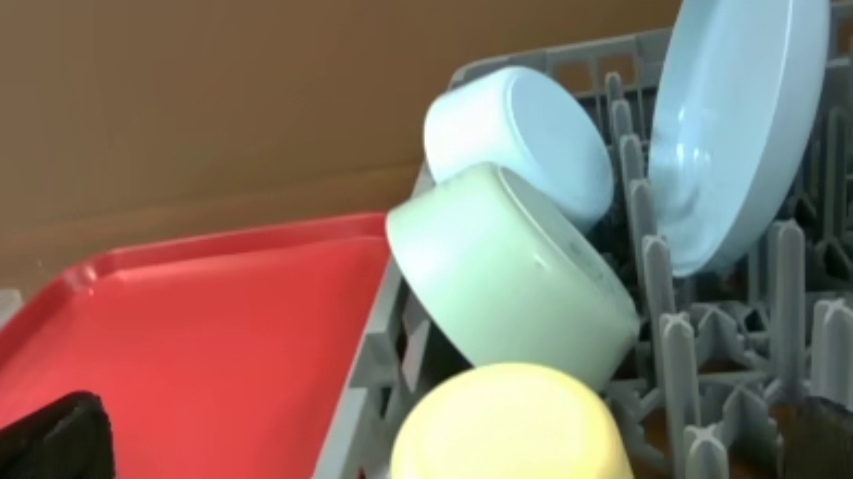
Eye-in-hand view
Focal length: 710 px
> Along the approach vector, what's the offset from the TCP to the light blue round plate seen at (747,51) in cm?
about 29.5 centimetres
> You're trying to reach the light blue round plate seen at (747,51). Move left or right?
right
